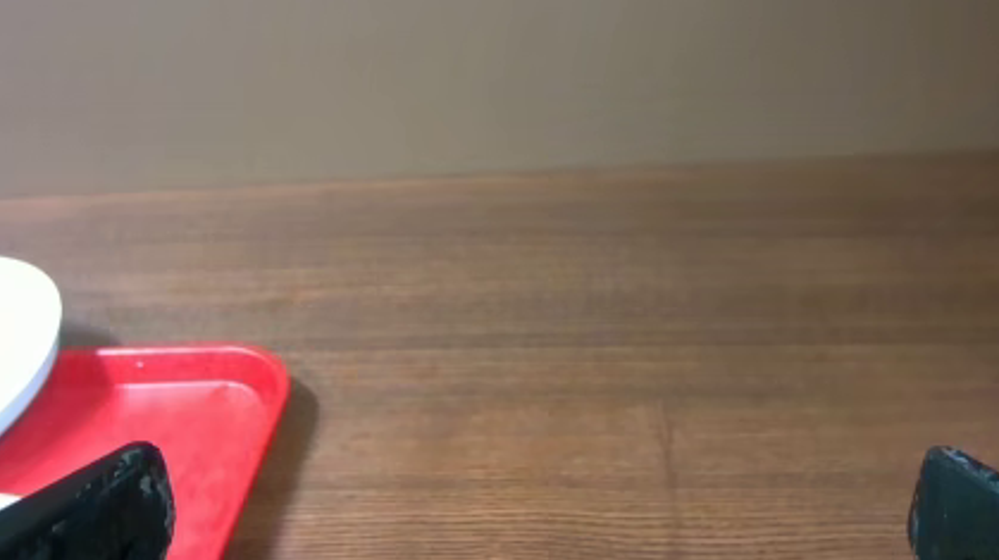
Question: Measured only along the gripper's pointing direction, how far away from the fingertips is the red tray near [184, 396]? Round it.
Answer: 24 centimetres.

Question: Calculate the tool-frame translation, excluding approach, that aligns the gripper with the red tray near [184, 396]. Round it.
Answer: 18 centimetres left / 18 centimetres down.

